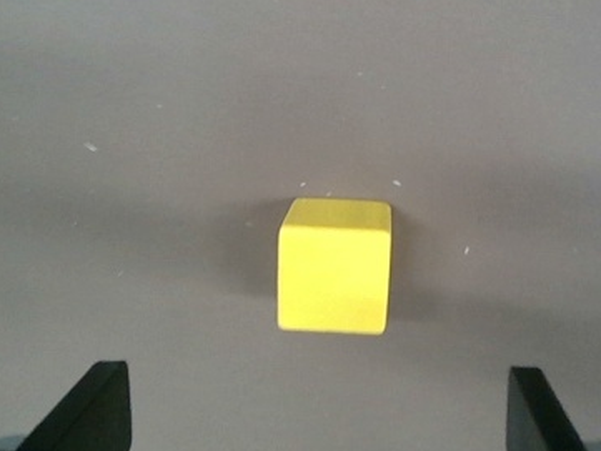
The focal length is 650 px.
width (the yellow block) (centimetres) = 4.9
